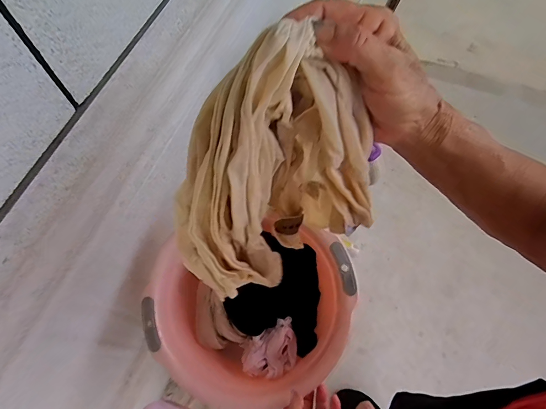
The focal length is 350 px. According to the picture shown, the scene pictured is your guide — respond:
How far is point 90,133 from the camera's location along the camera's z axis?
407 mm

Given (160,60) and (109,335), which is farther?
(109,335)

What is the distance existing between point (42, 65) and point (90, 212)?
0.181 metres

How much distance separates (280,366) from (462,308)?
0.980m

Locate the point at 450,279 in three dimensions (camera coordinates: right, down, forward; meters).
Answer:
(0.635, 0.267, 1.265)

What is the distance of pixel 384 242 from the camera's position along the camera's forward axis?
1253 millimetres

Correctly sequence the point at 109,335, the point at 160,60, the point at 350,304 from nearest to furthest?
the point at 160,60
the point at 350,304
the point at 109,335

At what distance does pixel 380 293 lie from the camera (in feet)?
3.980

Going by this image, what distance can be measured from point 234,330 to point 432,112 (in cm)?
48.6

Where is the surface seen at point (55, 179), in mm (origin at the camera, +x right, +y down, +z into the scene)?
(-236, -27, 380)

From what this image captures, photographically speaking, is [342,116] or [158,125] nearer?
[342,116]

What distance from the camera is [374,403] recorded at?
105.0cm

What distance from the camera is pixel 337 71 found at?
21.9 centimetres

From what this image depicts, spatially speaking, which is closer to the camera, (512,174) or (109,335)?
(512,174)

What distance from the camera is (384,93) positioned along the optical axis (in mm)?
216

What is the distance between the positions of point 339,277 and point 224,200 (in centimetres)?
34.5

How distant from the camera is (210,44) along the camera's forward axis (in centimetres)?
61.2

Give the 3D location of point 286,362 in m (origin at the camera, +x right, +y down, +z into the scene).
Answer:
(0.023, 0.266, 0.590)

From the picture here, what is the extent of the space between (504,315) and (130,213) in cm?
133.4

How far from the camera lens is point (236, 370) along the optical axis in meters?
0.605

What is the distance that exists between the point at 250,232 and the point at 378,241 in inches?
41.89

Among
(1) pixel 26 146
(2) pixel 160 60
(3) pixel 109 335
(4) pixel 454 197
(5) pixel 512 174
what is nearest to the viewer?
(5) pixel 512 174

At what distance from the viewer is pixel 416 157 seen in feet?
0.904
